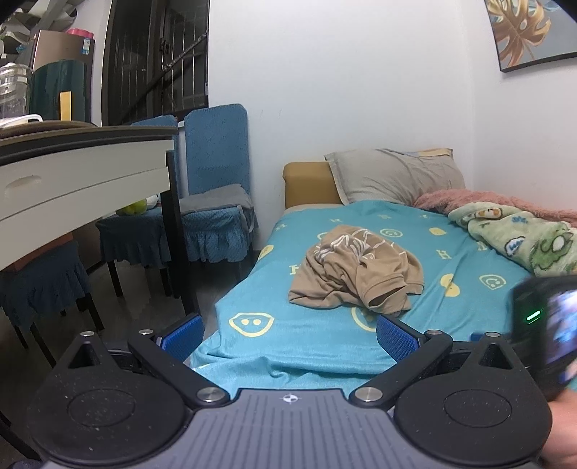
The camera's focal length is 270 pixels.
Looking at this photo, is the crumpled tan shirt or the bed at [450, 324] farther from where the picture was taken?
The crumpled tan shirt.

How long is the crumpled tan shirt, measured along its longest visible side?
Roughly 26.7 centimeters.

